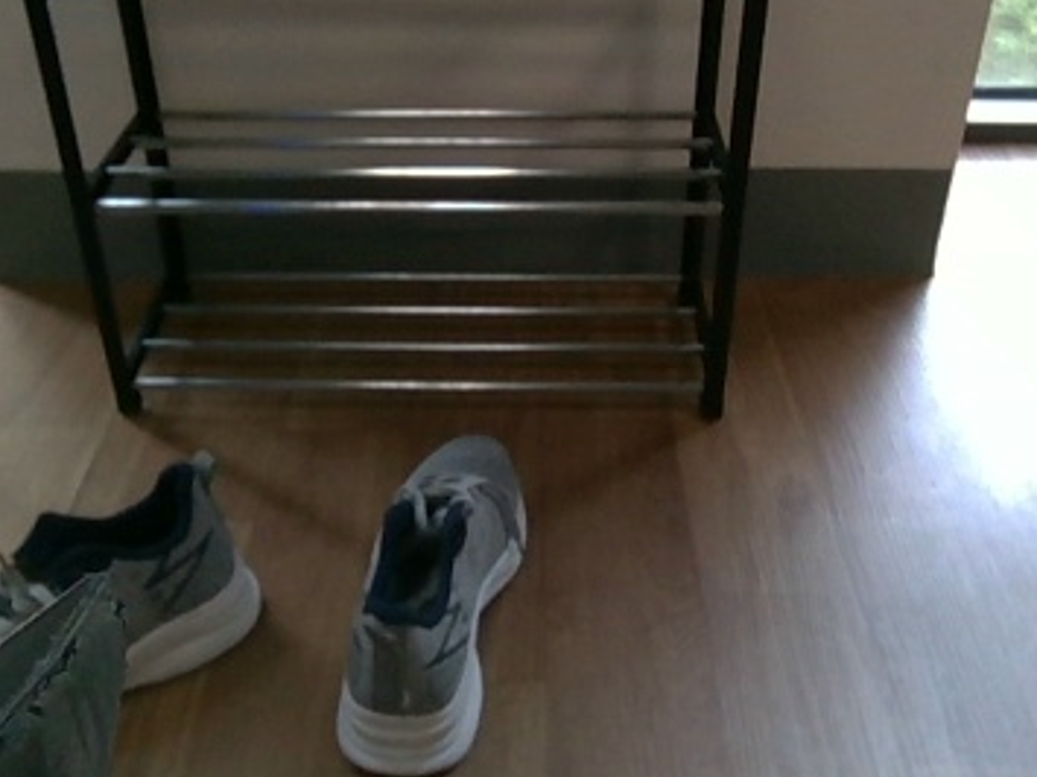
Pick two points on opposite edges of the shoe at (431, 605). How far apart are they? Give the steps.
True size ~ 6.9 cm
Endpoints: (367, 588), (477, 617)
Size in the image = sqrt((477 - 367)**2 + (617 - 588)**2) = 114 px
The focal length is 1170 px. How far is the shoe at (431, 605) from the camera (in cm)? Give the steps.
Distance = focal length * true size / size in the image = 1170 * 6.9 / 114 = 70.8 cm
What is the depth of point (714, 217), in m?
1.135
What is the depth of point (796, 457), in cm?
94.5
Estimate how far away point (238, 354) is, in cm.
107.9
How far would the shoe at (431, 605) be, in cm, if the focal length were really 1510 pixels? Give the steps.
Distance = focal length * true size / size in the image = 1510 * 6.9 / 114 = 91.4 cm
